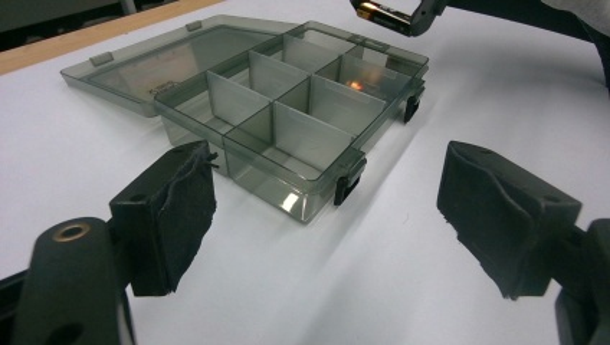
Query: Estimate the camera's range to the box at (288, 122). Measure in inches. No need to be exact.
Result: 9 in
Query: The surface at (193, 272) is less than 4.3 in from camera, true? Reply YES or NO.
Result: NO
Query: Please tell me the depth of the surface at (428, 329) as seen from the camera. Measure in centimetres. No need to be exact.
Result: 16 cm
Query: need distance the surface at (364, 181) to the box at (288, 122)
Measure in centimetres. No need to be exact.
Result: 7 cm
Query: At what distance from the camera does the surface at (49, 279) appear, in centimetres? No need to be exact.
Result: 5 cm
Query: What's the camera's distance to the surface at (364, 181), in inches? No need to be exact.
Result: 9 in
